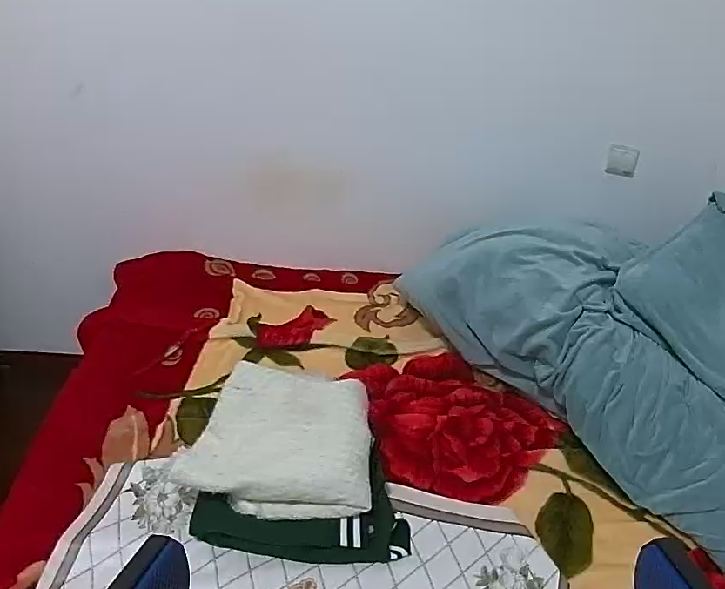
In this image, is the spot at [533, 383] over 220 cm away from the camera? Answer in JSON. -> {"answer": false}
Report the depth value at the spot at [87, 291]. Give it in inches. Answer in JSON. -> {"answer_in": 61.9}
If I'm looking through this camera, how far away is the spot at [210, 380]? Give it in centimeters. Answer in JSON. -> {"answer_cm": 109.2}
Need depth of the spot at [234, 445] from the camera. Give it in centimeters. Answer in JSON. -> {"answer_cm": 81.3}
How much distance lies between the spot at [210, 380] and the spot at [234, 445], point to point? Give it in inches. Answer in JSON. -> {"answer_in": 12.1}
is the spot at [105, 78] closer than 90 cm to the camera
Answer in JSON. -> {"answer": false}
